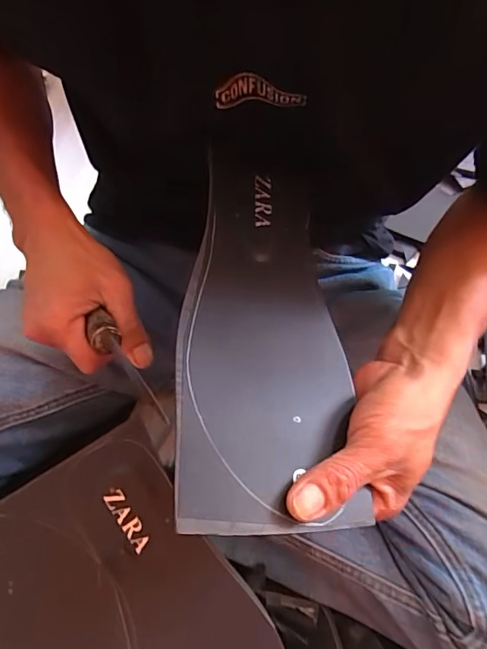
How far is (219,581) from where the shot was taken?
1.034 ft

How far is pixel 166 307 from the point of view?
41.0 cm

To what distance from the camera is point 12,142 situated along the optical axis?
342 millimetres

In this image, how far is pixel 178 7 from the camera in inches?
15.62

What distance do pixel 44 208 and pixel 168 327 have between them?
0.462 feet

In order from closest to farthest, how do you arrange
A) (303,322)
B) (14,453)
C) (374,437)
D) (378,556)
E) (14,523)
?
(374,437)
(303,322)
(14,523)
(378,556)
(14,453)

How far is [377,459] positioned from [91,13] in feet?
1.407

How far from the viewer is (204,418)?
23.1 cm

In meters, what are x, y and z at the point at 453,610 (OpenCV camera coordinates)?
(0.140, 0.191, 0.303)

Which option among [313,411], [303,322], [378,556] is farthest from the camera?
[378,556]

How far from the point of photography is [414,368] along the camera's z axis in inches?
10.54

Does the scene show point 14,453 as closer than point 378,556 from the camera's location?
No

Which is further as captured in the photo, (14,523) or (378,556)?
(378,556)

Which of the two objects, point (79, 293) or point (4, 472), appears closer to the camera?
point (79, 293)

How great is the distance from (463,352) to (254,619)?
22.7 cm

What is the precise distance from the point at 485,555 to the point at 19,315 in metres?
0.413

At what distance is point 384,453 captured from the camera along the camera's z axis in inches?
9.08

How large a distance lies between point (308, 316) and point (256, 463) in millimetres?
100

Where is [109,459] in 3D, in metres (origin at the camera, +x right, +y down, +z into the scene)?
(-0.096, 0.097, 0.326)

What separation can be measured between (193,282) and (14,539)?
0.222m

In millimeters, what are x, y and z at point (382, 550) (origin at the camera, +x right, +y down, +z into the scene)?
(107, 173, 348)

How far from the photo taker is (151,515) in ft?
1.052

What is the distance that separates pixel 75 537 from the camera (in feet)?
1.031
